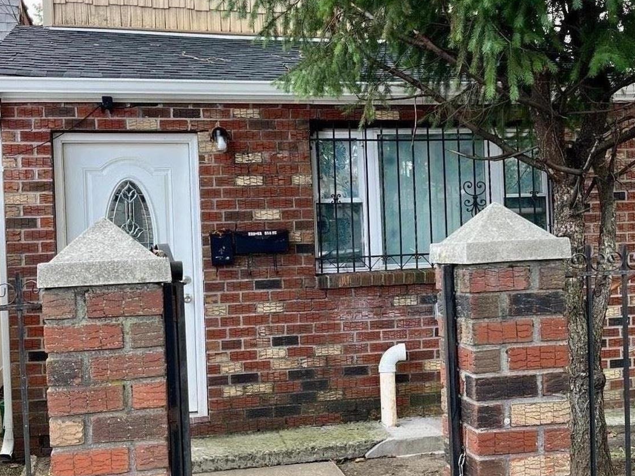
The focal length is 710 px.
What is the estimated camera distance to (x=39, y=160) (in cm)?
528

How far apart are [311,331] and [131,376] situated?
3338mm

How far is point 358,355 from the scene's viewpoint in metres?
5.80

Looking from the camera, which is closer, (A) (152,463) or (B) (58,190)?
(A) (152,463)

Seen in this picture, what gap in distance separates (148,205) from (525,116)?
289 centimetres

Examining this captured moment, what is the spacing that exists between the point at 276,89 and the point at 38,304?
10.9 ft

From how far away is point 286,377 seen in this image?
5.68 meters

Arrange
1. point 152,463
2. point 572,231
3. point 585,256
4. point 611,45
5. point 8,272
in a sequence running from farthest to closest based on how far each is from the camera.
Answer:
point 8,272 → point 572,231 → point 611,45 → point 585,256 → point 152,463

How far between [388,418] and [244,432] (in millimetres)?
1126

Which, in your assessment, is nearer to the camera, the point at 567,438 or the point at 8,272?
the point at 567,438

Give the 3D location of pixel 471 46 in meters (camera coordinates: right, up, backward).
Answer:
(0.77, 0.95, -3.55)

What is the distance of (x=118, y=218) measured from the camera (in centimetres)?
559

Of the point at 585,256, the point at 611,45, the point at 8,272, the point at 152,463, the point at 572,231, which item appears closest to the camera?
the point at 152,463

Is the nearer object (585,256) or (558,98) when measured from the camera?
(585,256)

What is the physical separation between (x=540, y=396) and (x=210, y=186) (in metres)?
3.52

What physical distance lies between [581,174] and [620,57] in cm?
77

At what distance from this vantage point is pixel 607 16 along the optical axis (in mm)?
3631

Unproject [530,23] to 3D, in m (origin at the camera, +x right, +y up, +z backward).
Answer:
(1.09, 1.10, -3.66)

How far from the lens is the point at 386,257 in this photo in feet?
19.7

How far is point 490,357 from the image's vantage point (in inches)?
102

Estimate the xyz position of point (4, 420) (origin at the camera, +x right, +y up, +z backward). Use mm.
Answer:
(-2359, -1379, -5395)

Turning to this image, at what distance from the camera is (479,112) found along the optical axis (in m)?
4.84

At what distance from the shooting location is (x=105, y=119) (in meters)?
5.42
